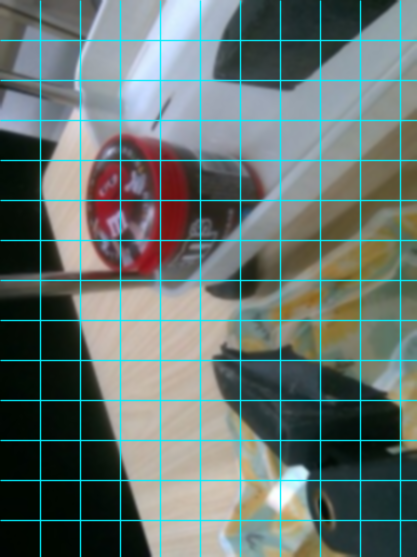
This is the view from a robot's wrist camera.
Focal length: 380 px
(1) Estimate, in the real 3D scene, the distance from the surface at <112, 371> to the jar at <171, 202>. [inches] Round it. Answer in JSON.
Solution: {"estimate_in": 12}
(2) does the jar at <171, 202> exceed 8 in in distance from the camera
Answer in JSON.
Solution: {"estimate": false}
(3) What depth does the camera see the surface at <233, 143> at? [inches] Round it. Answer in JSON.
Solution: {"estimate_in": 9}
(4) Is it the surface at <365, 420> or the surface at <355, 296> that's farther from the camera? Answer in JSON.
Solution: {"estimate": "surface at <355, 296>"}
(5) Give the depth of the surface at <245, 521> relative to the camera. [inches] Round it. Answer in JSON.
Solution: {"estimate_in": 8}
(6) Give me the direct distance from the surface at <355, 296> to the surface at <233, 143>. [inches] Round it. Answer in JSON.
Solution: {"estimate_in": 4}
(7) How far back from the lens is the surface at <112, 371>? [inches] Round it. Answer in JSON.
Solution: {"estimate_in": 16}
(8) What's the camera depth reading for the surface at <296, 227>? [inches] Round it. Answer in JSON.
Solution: {"estimate_in": 9}
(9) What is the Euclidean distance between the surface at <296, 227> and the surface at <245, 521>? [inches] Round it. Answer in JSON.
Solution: {"estimate_in": 7}
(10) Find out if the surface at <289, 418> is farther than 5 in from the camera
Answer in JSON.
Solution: {"estimate": false}
